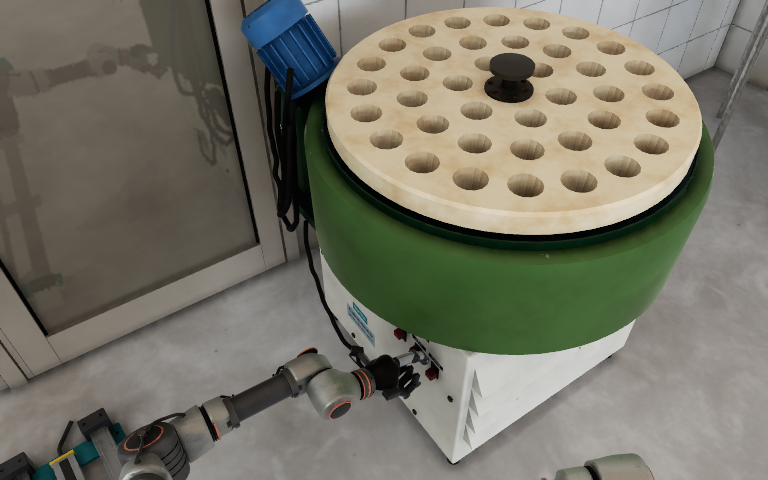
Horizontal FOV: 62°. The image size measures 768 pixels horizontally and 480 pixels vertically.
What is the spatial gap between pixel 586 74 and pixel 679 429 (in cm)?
95.8

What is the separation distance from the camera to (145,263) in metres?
1.784

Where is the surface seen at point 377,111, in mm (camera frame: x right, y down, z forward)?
(-13, -255, 1268)

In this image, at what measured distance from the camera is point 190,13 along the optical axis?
1.427 meters

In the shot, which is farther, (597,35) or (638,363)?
(638,363)

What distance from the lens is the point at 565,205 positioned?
1054 mm

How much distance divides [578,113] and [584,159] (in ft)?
0.474

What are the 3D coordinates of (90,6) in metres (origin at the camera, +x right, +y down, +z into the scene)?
(-0.599, -0.477, 1.303)

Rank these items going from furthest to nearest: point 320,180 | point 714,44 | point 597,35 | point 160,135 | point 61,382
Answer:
point 714,44
point 61,382
point 160,135
point 597,35
point 320,180

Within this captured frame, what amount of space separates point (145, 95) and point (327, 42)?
1.490 feet

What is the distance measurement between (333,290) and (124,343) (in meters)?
0.648

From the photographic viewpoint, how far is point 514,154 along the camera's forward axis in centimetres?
119.6

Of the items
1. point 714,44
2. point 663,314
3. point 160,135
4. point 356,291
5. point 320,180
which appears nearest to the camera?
point 320,180

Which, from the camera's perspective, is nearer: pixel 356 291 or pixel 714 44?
pixel 356 291

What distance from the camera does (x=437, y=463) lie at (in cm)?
160.7

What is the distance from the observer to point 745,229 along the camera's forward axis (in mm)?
2187

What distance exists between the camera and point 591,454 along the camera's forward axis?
1621 mm

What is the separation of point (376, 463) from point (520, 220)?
2.795ft

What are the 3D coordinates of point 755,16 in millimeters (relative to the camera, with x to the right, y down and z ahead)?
(1569, -944, 2694)

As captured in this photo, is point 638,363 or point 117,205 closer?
point 117,205

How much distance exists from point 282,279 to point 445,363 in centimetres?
85.1

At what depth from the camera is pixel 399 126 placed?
121.3cm

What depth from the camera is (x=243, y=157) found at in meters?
1.733
